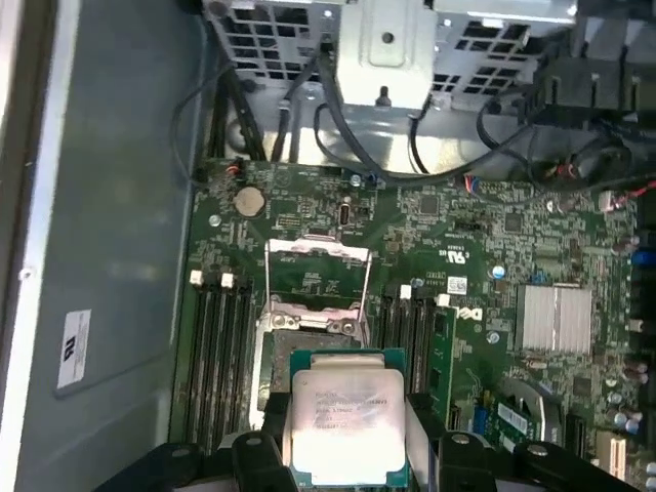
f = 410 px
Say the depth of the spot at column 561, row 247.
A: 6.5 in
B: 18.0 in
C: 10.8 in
C
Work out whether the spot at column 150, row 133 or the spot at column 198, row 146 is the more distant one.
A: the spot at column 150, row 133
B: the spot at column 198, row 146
B
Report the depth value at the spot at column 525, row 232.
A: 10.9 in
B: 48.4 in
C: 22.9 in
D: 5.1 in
A
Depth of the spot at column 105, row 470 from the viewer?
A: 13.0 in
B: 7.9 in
B
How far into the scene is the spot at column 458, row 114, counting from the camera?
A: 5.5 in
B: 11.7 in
B
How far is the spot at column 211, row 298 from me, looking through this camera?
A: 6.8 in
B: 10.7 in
B
